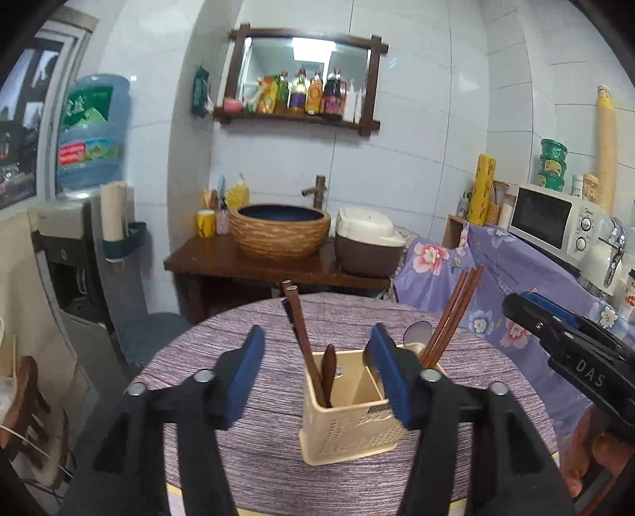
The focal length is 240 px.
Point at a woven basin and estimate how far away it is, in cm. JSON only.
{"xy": [276, 232], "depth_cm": 74.6}
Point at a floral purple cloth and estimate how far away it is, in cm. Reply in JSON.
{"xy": [512, 266], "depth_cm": 72.6}
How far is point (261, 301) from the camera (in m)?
0.574
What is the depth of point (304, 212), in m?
1.051
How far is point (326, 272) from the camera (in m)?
0.791
